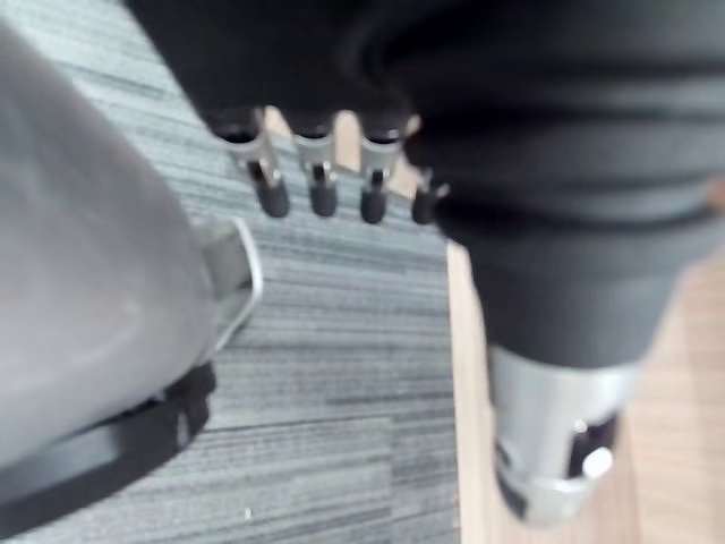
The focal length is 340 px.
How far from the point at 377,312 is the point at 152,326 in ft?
1.401

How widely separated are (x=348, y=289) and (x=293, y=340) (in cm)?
10.5

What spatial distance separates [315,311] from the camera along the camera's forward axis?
46.5 cm

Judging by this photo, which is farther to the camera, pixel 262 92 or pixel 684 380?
pixel 684 380

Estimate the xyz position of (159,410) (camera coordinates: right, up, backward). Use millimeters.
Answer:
(-64, -39, -103)

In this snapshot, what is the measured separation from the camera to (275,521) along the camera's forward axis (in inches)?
15.72

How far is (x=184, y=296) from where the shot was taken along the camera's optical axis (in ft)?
0.338

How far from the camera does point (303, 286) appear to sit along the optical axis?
1.519 ft

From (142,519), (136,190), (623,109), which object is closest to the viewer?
(623,109)

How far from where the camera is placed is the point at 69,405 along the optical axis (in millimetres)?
74

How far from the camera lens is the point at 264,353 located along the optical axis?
0.426 metres

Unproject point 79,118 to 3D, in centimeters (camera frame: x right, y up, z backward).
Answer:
(-6.0, 3.4, -7.1)

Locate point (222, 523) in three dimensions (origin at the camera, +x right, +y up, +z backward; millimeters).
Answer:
(-163, -265, -376)

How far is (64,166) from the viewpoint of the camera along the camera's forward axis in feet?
0.206

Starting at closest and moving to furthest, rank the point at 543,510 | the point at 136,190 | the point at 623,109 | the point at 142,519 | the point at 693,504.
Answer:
the point at 623,109, the point at 543,510, the point at 136,190, the point at 142,519, the point at 693,504

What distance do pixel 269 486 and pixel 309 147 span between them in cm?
41.1

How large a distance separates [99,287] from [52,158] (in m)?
0.025

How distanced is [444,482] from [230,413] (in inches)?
12.92

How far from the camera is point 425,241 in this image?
1.879 ft

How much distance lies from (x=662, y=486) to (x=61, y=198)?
2.635ft

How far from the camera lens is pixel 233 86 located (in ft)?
0.215

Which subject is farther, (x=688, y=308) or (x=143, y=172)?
(x=688, y=308)
